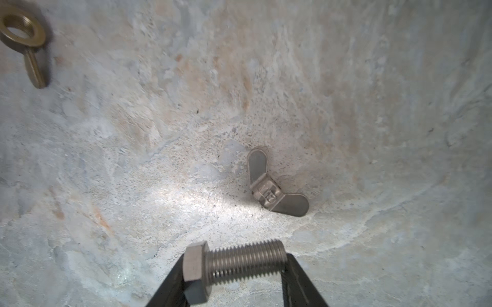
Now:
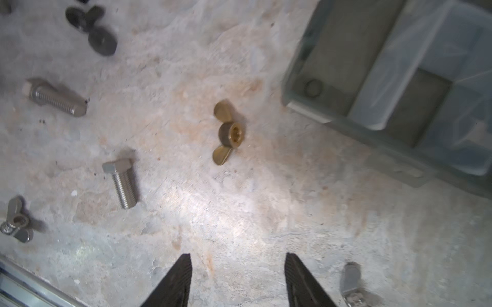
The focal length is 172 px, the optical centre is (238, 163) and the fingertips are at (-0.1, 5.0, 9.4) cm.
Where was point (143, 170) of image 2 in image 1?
out of view
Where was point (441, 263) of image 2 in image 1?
[369, 94]
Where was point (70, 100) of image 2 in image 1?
out of view
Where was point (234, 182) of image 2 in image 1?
[76, 105]
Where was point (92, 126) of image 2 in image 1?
out of view
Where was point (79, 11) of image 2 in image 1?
out of view
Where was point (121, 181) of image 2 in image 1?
out of view
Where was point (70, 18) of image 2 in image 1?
out of view
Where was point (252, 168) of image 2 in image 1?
[84, 75]
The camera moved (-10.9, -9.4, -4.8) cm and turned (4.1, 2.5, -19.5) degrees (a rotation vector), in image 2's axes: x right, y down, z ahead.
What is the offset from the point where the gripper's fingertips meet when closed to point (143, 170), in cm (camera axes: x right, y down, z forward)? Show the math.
In image 1: out of view, so can't triangulate
Depth by eye ≈ 19.4 cm
Right of the camera ≈ -10.7 cm
Down from the camera ≈ 0.6 cm
Offset = (right, down, depth) - fingertips = (-10.7, 0.6, 19.4) - (-0.1, 5.0, 9.4) = (-10.6, -4.4, 10.0) cm
If I closed now, would that point be between the fingertips? no
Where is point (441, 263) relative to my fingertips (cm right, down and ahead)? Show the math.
In image 1: (369, 94)
Lens distortion: small, but non-square pixels can throw off triangulation
Depth by eye ≈ 16.8 cm
Right of the camera ≈ 20.0 cm
Down from the camera ≈ 9.0 cm
Offset = (right, down, depth) - fingertips = (20.0, 9.0, 16.8) - (-0.1, 5.0, 9.4) = (20.1, 4.0, 7.4) cm
If I closed now, would that point be between the fingertips? no
